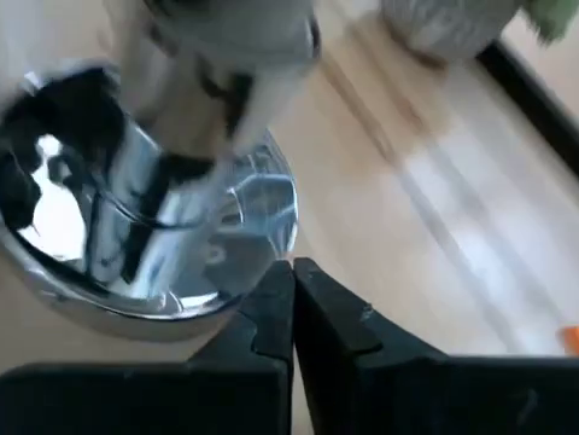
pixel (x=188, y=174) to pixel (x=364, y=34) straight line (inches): 9.5
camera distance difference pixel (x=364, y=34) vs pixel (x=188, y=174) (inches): 7.6
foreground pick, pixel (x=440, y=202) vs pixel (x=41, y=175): pixel (x=41, y=175)
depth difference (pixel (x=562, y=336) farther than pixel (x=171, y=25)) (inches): 5.5
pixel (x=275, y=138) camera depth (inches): 7.4
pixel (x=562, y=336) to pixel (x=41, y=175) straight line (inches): 9.6
